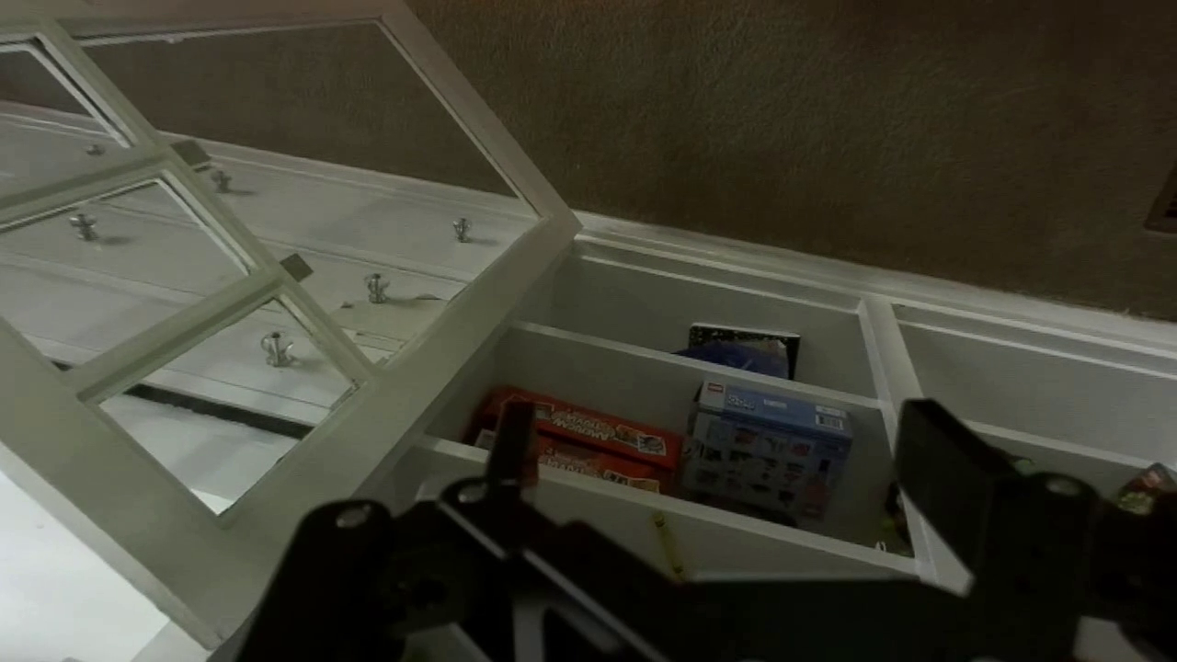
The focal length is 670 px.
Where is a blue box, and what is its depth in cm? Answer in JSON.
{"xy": [766, 453], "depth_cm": 86.5}
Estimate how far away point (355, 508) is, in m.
0.108
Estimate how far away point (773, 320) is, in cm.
118.1
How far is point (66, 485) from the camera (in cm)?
39.8
